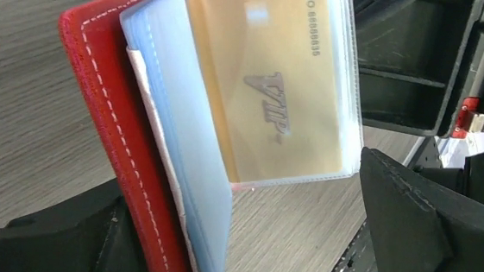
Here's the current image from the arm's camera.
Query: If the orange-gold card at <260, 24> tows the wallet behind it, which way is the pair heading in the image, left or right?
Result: Right.
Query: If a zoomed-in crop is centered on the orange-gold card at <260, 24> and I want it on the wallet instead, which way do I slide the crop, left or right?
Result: Left.
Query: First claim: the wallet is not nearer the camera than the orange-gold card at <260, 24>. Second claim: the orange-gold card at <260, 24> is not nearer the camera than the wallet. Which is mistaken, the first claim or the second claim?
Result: The first claim.
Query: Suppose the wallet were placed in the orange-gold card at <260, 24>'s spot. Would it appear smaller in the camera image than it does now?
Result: Yes.
